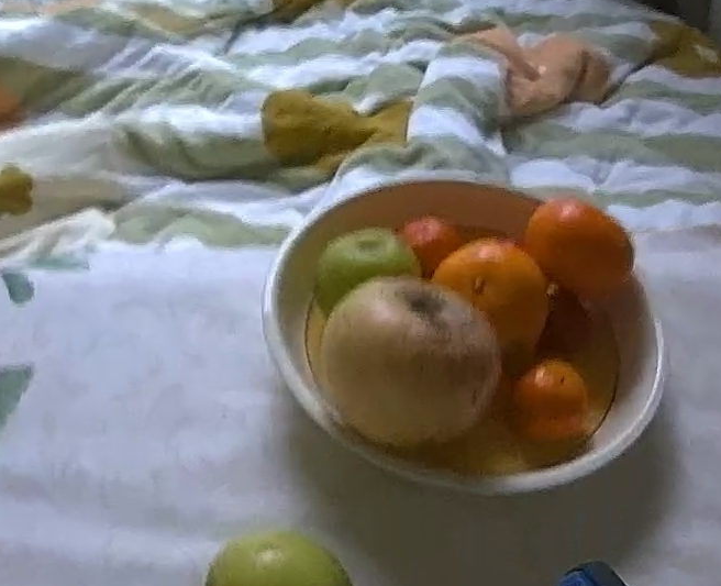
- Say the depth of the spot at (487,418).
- Approximately 0.305 m.
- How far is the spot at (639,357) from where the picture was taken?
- Approximately 0.318 m.
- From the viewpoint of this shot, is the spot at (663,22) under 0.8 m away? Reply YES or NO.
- NO.
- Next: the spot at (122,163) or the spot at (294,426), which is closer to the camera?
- The spot at (294,426).
